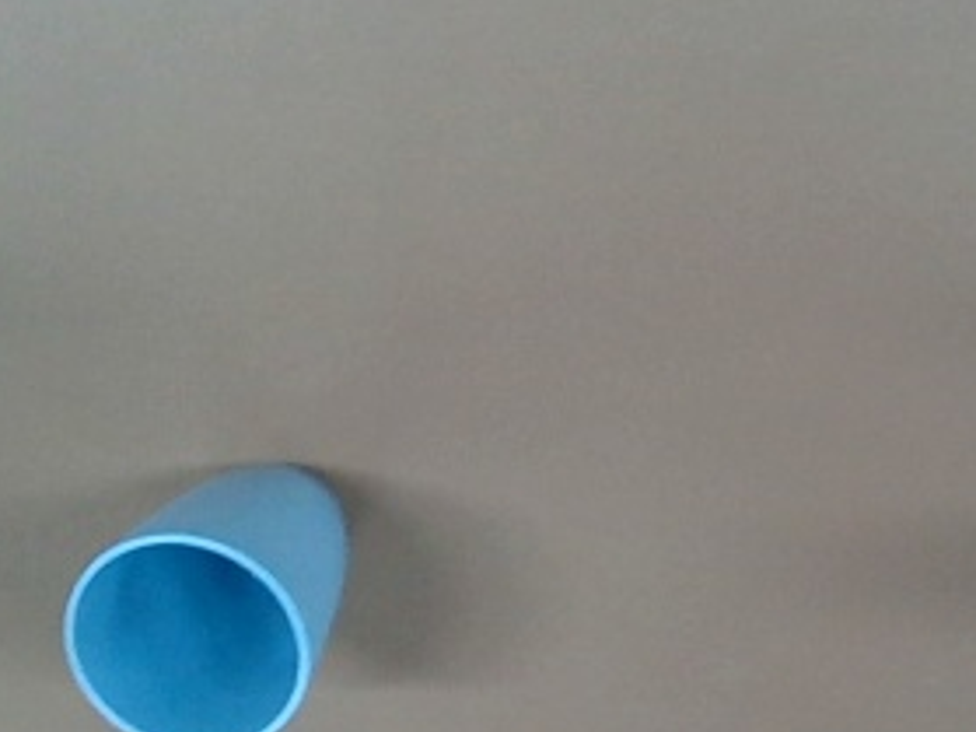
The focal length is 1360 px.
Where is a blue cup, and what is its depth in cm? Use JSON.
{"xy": [197, 621], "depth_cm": 49.2}
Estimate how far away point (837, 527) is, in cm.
51.7
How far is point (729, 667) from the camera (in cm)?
54.0
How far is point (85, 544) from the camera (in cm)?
53.1
